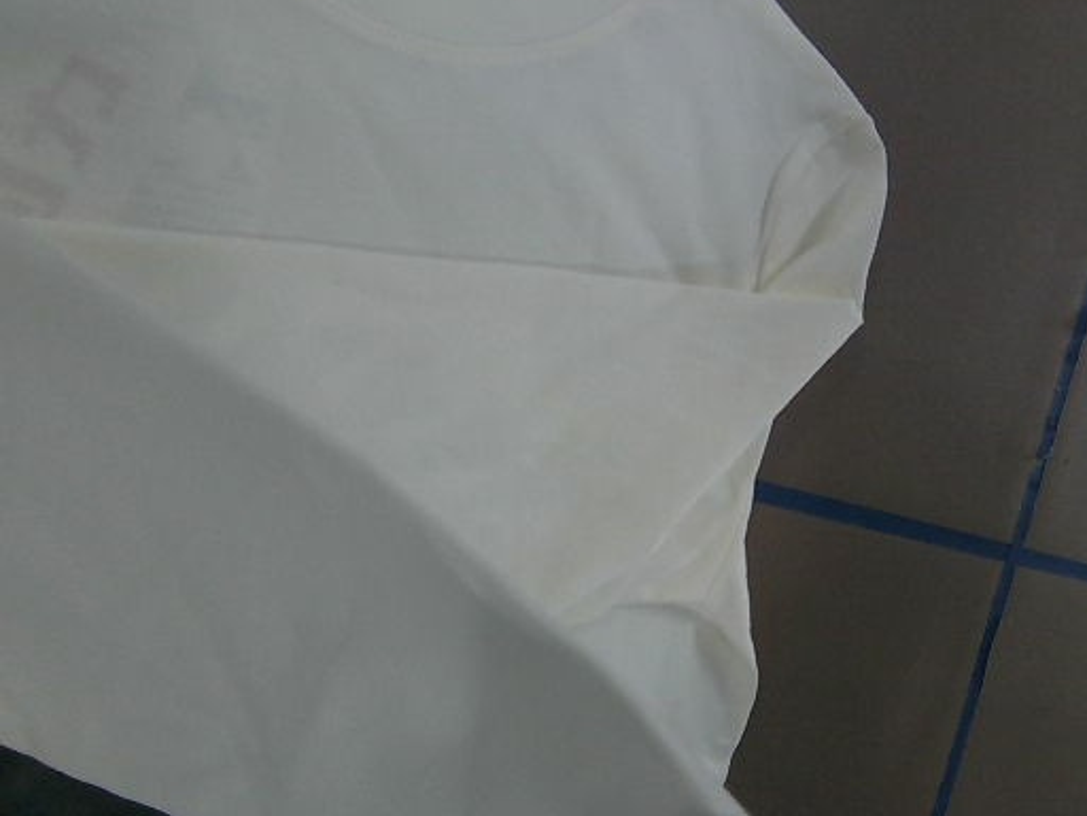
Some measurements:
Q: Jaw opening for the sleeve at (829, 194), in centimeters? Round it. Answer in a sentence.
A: The sleeve at (829, 194) is approximately 5 cm in width.
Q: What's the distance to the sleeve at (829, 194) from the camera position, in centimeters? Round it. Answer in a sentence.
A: The range from the camera to the sleeve at (829, 194) is 44 cm.
